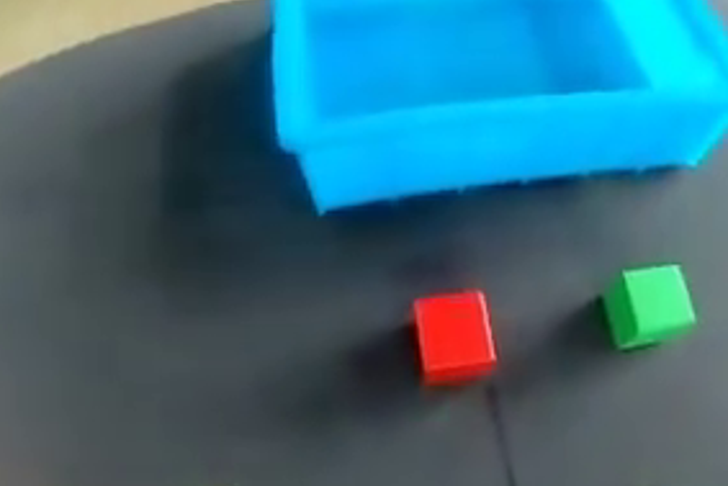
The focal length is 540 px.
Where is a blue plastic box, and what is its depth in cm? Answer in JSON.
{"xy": [456, 42], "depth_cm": 30.2}
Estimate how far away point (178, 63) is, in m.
0.304
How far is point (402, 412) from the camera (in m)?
0.238
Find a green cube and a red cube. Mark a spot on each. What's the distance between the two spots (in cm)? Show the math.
Green cube: at (646, 304), depth ≈ 22.4 cm
Red cube: at (451, 322), depth ≈ 22.3 cm
Difference in the image plane ≈ 8.6 cm
Depth difference = 22.4 − 22.3 = 0.1 cm
Straight-line distance = √(difference in the image plane² + depth difference²) = √(8.6² + 0.1²) = 8.6 cm
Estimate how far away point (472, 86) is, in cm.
29.1
